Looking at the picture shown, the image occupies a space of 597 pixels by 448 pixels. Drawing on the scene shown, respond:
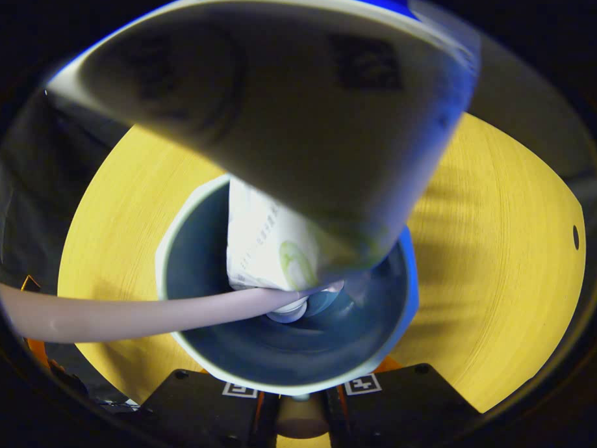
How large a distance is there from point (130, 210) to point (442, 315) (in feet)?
1.48

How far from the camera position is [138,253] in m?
0.23

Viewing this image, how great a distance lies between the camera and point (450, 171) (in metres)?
0.21

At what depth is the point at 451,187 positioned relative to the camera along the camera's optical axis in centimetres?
20.4

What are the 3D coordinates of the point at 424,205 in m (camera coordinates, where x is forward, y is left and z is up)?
(0.204, -0.142, 0.026)

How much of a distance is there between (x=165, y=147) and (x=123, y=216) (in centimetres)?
15.2

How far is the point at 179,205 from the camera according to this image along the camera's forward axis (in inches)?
9.49

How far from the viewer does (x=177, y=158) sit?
0.27 m

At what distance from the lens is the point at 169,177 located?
0.858 feet

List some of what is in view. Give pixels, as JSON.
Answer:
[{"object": "white toothpaste tube", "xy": [271, 246]}, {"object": "pale pink toothbrush", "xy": [141, 315]}]

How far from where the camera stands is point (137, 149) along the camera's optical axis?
0.30 metres

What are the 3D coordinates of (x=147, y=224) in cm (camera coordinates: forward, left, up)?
(24.0, 21.5, 0.3)

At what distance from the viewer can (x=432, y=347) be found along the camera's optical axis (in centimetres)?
14.9

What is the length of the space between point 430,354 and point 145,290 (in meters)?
0.36

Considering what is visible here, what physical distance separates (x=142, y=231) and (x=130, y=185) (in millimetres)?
120
